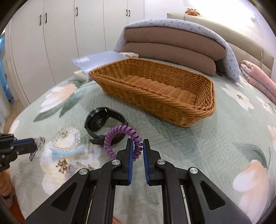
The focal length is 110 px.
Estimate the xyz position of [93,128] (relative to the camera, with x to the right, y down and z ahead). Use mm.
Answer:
(-75, 24, 169)

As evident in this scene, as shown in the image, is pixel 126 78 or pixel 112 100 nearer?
pixel 112 100

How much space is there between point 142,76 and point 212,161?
305mm

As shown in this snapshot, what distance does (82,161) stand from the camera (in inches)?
5.42

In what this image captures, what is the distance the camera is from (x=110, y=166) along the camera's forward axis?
73mm

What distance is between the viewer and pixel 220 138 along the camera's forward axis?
16.0 cm

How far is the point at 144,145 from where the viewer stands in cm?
11.1

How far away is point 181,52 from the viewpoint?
0.47 m

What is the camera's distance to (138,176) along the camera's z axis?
125mm

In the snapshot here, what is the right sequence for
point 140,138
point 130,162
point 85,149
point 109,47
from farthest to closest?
point 109,47
point 85,149
point 140,138
point 130,162

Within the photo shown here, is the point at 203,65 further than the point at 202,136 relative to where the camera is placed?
Yes

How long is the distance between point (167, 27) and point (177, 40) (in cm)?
9.8

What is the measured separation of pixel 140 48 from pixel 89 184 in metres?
0.68

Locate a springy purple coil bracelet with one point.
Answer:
[120,138]

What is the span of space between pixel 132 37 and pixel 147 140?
676 mm

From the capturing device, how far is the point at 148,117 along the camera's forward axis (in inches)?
8.16

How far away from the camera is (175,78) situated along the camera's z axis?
0.28 m

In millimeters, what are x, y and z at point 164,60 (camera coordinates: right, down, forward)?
(156, -318, 551)
